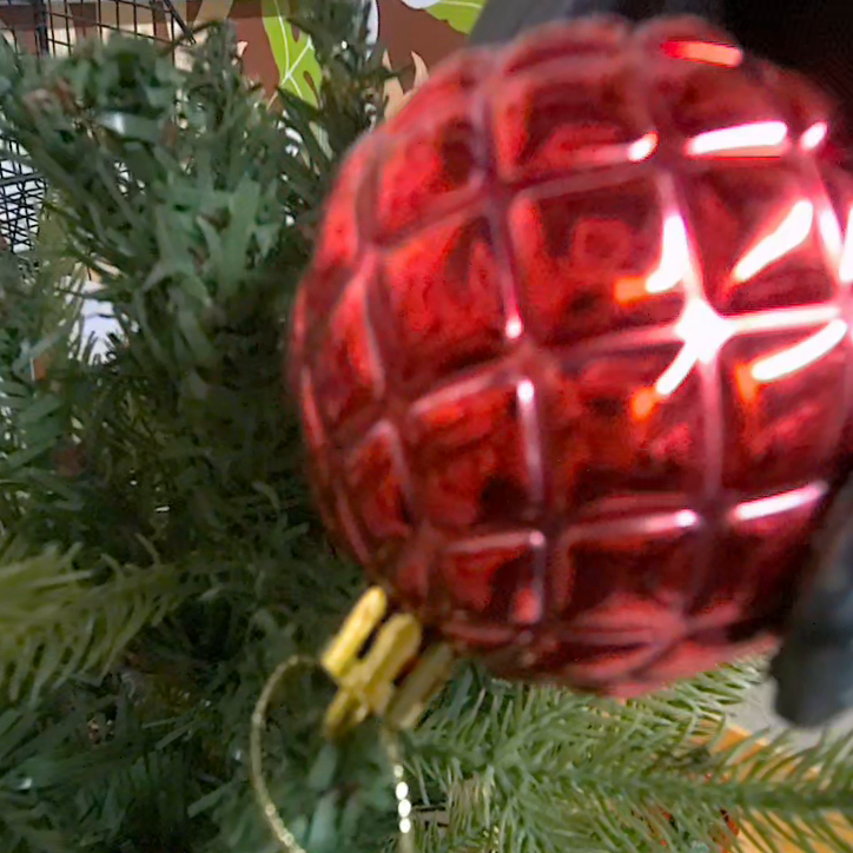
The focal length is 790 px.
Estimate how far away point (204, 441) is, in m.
0.117
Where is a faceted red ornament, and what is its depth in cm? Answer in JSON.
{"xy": [596, 351], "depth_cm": 5.0}
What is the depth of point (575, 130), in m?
0.052
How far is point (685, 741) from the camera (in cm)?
15.0
